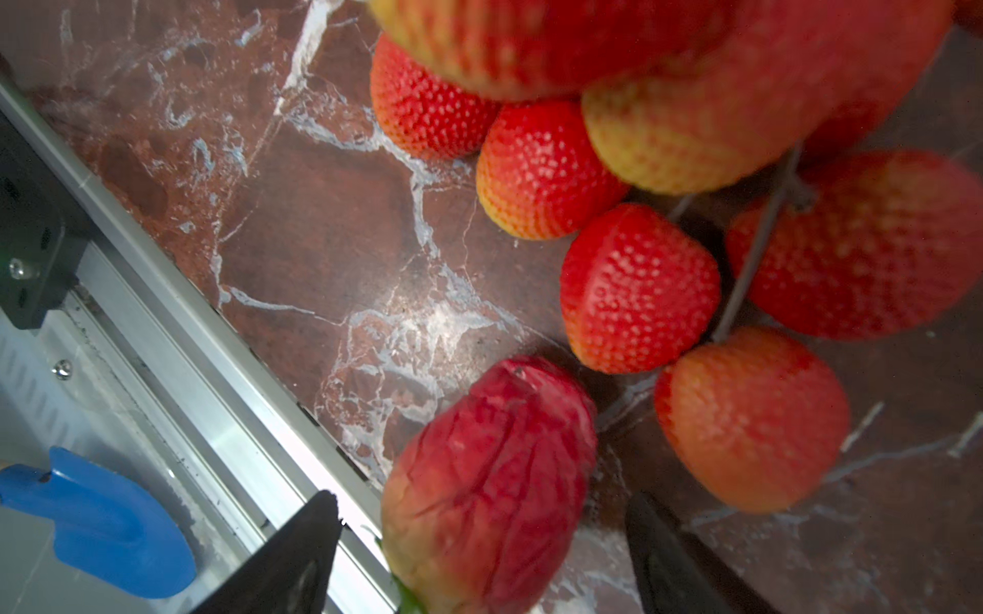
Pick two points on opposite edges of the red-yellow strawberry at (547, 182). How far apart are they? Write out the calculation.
Actual size ≈ 3.3 cm
Opposite edges: (503, 108), (576, 230)
Apparent size = √((576 - 503)² + (230 - 108)²) = 142 px
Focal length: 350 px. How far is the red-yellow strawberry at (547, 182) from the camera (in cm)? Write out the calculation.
Distance = focal length · actual size / apparent size = 350 · 3.3 / 142 = 8.1 cm
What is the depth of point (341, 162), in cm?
13.3
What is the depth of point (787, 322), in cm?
7.6
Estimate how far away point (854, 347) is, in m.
0.09
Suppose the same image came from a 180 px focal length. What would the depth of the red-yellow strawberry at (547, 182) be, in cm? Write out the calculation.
Distance = focal length · actual size / apparent size = 180 · 3.3 / 142 = 4.2 cm
